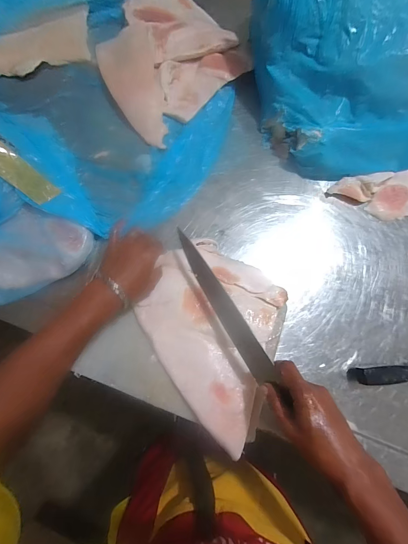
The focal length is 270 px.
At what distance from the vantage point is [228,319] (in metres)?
0.41

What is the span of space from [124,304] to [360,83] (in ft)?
1.77

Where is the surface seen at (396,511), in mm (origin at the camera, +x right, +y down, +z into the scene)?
(190, 237, 280)

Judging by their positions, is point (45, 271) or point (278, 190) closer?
point (45, 271)

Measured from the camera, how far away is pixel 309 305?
1.665ft

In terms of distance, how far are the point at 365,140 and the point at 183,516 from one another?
69.4 cm

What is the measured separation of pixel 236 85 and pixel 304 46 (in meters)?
0.15

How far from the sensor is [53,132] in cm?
55.1

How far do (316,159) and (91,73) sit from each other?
52.2 cm

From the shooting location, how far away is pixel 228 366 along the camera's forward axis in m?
0.43

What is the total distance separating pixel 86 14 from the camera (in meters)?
0.63

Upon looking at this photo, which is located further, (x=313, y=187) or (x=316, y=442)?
(x=313, y=187)

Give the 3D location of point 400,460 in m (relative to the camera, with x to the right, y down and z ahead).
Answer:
(0.303, 0.292, 0.438)

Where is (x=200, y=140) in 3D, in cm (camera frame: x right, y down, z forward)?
(-0.9, -27.4, 56.2)

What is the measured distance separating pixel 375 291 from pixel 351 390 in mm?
181

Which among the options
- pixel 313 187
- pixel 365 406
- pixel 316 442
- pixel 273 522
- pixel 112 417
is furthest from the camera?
pixel 112 417

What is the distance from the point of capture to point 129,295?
0.40 metres

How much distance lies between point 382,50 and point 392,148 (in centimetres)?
16.4

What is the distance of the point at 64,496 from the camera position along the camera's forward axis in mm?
1045

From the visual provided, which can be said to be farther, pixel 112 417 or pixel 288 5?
pixel 112 417

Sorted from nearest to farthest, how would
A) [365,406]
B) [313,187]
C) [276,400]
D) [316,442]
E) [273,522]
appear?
[316,442], [276,400], [273,522], [365,406], [313,187]

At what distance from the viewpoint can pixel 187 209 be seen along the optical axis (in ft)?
1.76

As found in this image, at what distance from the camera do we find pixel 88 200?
20.09 inches
